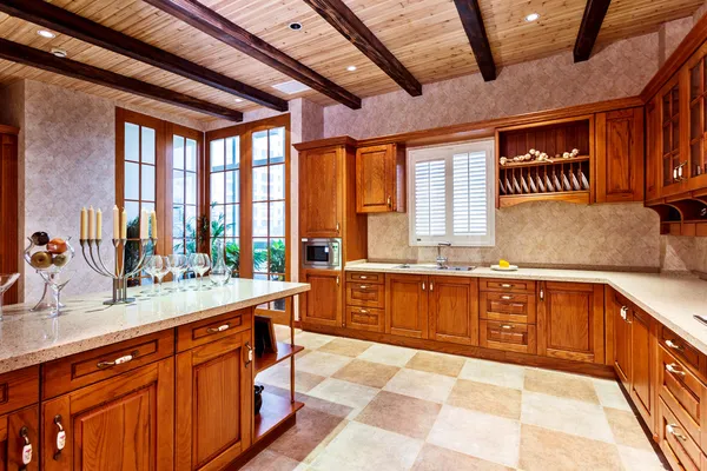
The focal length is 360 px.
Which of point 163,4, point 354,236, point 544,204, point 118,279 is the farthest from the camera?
point 354,236

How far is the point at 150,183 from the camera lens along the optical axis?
511 centimetres

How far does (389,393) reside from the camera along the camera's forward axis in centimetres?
285

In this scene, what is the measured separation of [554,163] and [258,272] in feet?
13.1

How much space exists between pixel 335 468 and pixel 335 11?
306 cm

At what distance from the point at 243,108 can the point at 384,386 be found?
424cm

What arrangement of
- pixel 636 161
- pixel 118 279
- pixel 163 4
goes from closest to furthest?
pixel 118 279 → pixel 163 4 → pixel 636 161

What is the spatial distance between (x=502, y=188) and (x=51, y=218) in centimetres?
498

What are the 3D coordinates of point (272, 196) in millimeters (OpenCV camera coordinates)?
(-1150, -563, 5152)

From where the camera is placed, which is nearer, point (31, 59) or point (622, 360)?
point (622, 360)

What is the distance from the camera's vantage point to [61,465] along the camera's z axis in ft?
3.88

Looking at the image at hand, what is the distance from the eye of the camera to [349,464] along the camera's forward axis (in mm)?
1989

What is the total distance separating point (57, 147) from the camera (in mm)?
4156

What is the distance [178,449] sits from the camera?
5.15ft

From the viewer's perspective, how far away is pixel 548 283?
10.6 ft

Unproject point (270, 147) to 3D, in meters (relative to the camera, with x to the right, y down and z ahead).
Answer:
(-1.19, -1.26, 5.17)

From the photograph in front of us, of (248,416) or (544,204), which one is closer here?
(248,416)

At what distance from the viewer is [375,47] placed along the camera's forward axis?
131 inches

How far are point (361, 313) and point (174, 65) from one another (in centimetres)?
325

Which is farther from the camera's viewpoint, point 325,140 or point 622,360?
point 325,140

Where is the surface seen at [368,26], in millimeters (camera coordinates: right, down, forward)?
(128, -1817, 3141)

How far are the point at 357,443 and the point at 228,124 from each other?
4.93 m

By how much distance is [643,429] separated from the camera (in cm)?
229
